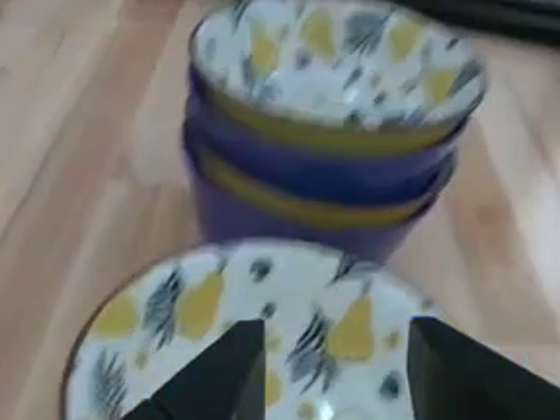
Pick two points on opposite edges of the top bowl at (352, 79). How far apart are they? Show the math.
Actual size ≈ 11.7 cm
Opposite edges: (189, 52), (483, 94)
Size in the image = √((483 - 189)² + (94 - 52)²) = 297 px
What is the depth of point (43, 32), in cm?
42.8
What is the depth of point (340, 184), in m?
0.234
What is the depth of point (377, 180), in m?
0.235
